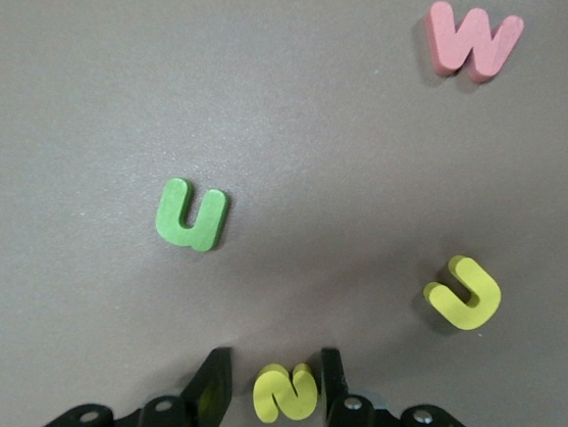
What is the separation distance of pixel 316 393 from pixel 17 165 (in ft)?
0.464

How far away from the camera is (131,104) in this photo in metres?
0.151

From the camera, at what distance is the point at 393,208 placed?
152 mm

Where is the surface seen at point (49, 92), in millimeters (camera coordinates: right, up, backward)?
(-88, 45, -151)

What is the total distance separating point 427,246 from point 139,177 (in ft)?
0.375

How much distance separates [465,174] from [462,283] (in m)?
0.042

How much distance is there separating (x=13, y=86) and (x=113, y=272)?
0.257ft

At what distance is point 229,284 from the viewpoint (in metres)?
0.152

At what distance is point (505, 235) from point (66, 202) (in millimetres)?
170

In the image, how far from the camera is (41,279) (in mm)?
152

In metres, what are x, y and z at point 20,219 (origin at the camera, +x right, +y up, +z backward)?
(-0.099, -0.002, -0.152)

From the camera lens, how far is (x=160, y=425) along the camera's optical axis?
10.5 cm

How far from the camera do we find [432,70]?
0.151 m

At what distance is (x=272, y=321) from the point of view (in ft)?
0.501

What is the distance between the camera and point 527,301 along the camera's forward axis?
0.502ft

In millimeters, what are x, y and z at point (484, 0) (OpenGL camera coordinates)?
(78, 82, -151)

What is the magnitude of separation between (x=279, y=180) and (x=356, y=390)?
0.288ft

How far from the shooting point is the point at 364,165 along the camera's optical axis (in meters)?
0.152
